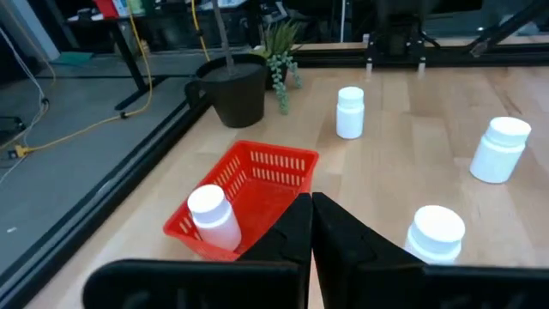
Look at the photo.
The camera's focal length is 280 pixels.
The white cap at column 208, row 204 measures 3.4 cm across.
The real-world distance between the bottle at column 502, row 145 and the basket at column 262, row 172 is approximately 27.6 cm.
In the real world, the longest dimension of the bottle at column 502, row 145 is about 7.8 cm.
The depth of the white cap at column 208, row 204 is 26.0 cm.
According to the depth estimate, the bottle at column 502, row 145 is 29.9 cm from the camera.
